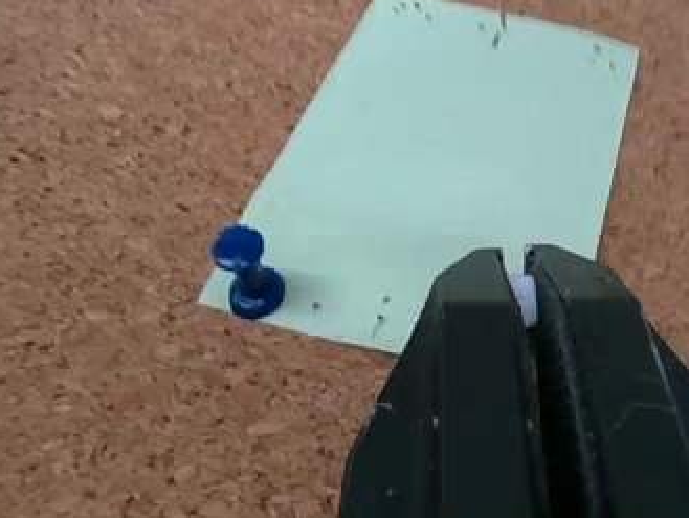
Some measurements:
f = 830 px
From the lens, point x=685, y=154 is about 5.0 inches away.
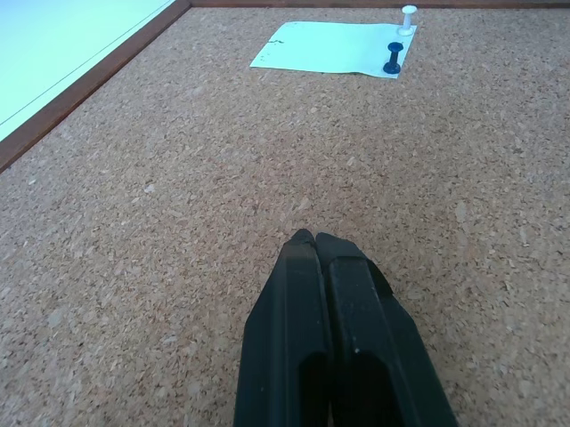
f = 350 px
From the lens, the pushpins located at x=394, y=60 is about 6.3 inches away.
